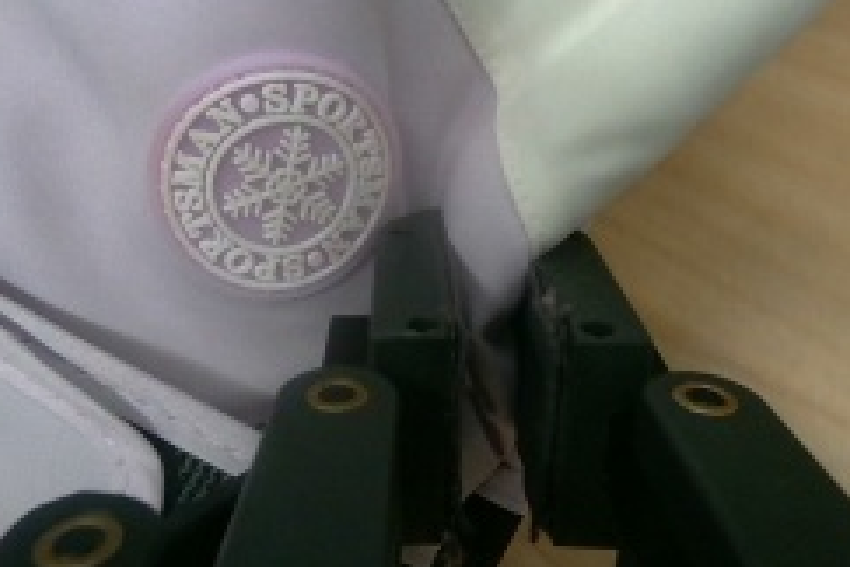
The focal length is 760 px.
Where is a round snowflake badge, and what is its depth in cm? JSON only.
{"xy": [274, 155], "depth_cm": 8.9}
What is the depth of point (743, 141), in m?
0.17
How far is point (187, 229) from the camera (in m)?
0.09
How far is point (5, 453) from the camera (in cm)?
8.7
